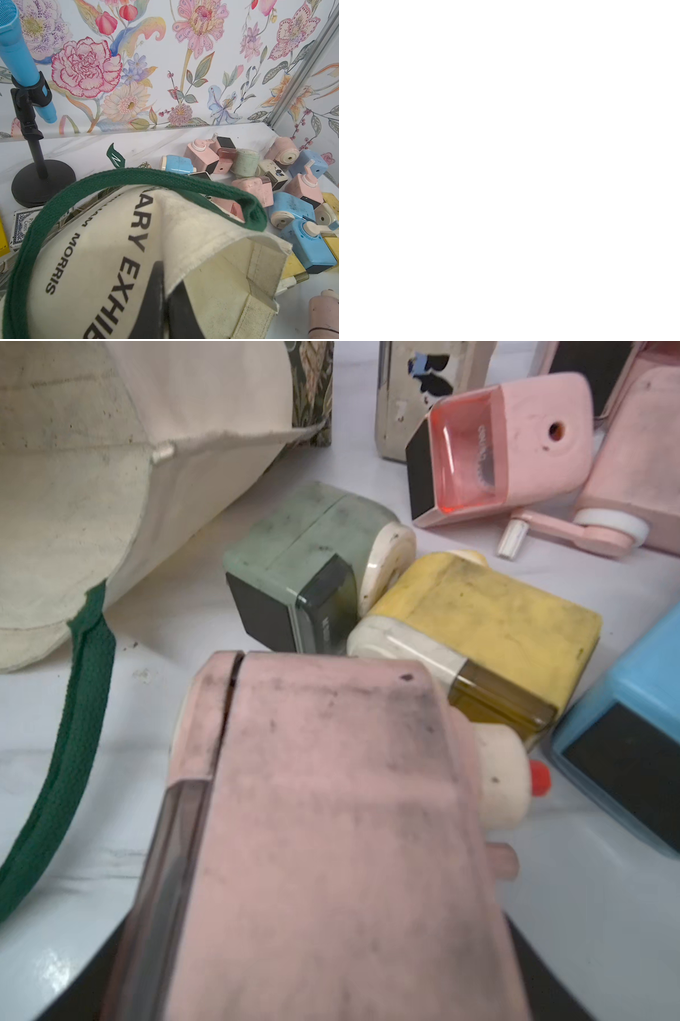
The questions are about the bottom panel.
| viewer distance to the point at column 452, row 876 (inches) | 2.5 |
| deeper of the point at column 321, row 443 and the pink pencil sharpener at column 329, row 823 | point at column 321, row 443 |
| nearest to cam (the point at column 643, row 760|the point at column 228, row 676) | point at column 228, row 676 |
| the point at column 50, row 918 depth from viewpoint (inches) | 5.8 |
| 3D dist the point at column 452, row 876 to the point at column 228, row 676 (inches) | 2.2 |
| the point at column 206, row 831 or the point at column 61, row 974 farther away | point at column 61, row 974 |
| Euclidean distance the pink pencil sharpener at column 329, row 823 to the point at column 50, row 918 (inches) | 6.2 |
